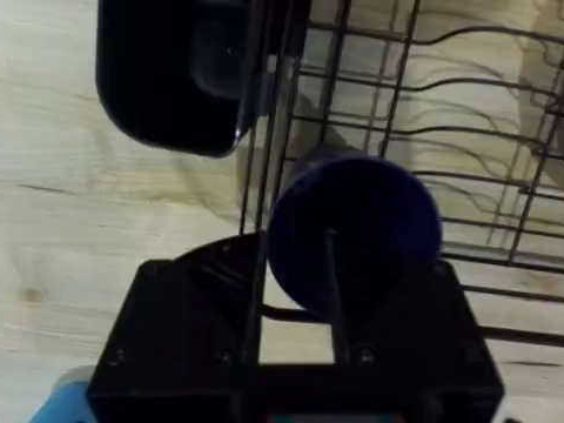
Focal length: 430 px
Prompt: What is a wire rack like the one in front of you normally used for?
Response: Drying dishes

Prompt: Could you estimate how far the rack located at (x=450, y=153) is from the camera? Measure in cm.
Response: 29.9 centimetres

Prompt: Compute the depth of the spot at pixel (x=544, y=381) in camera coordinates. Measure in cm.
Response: 36.6 centimetres

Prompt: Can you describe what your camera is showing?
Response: A dark blue cup sits in a dark wire rack on a light wooden surface, with my black gripper in front of it and a black container attached to the rack.

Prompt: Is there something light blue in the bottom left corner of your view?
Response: Yes, part of a light blue object is visible there.

